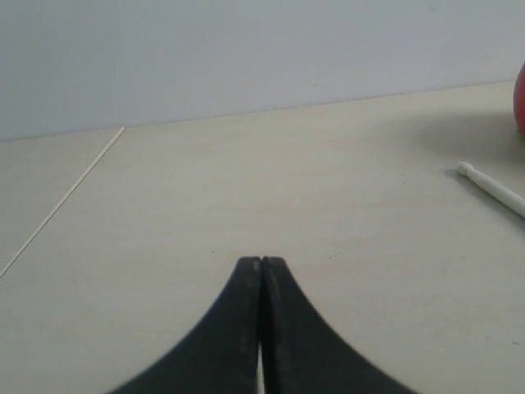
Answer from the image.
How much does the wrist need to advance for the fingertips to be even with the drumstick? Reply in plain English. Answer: Estimated 274 mm.
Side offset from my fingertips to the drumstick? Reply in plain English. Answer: 240 mm to the right.
